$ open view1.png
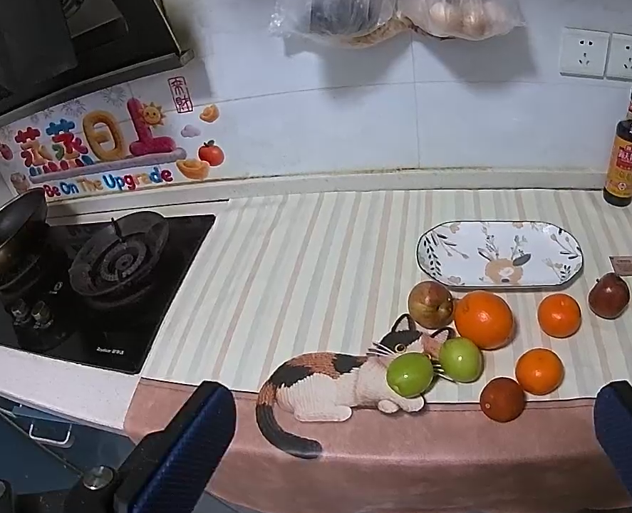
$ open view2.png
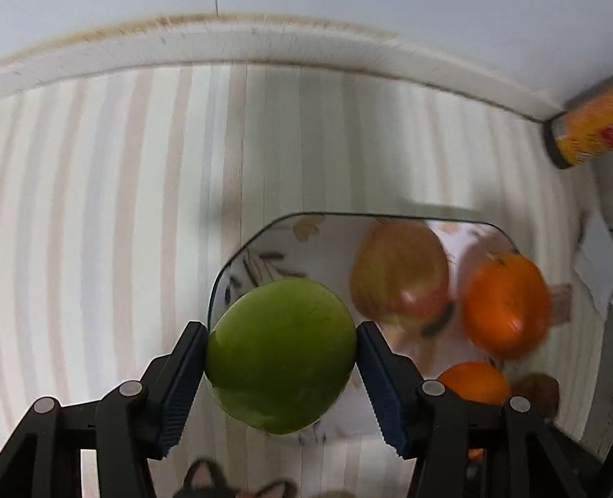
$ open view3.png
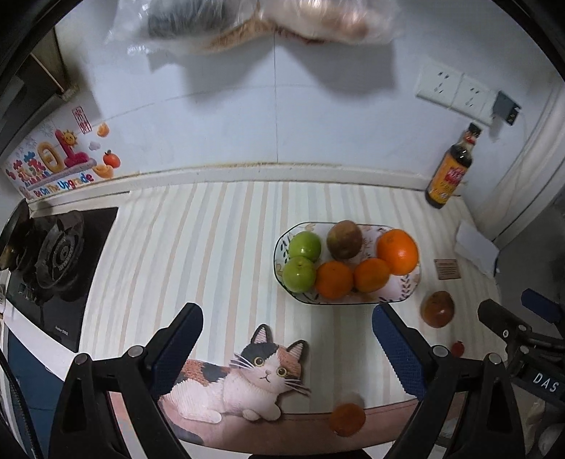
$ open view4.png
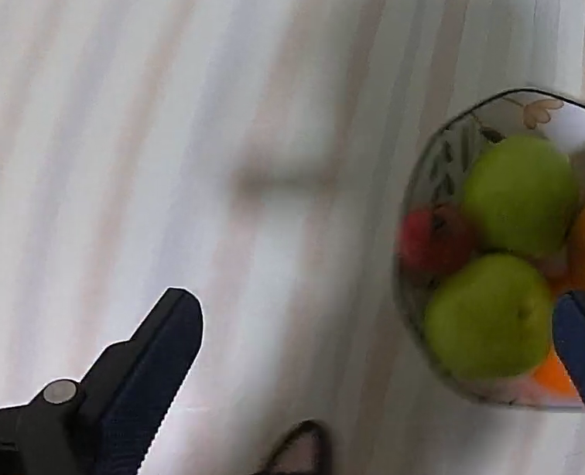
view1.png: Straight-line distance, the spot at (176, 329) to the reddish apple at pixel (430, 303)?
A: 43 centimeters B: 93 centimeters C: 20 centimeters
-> A
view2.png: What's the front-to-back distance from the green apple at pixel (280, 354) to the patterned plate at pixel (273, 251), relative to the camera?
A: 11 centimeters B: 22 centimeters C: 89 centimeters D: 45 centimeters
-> A
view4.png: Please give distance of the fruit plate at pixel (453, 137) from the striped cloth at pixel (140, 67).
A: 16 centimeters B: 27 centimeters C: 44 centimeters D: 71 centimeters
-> A
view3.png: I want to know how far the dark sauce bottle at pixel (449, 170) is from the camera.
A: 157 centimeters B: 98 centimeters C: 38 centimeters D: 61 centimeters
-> C
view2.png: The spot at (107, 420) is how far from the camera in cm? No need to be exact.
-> 5 centimeters
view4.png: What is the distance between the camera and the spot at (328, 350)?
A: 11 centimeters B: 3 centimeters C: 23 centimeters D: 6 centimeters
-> C
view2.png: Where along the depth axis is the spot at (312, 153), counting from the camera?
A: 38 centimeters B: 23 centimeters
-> B
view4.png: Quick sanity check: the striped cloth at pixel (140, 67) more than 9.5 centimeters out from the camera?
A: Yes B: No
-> A
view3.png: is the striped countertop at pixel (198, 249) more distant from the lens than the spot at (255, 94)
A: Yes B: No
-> A
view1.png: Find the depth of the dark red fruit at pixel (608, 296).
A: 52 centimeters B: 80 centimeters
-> A
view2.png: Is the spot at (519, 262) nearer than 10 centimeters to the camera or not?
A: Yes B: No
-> B
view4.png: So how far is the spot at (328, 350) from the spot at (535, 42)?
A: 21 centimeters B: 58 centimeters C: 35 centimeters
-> A
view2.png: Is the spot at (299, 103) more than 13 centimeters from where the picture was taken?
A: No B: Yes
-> B
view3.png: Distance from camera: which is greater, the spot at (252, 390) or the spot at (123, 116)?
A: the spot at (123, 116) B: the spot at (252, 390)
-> A
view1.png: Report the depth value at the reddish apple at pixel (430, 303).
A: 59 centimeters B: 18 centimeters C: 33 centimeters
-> A
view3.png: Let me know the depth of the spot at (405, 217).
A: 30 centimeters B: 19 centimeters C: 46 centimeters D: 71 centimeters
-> C
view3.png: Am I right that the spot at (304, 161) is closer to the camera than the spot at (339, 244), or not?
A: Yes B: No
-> B
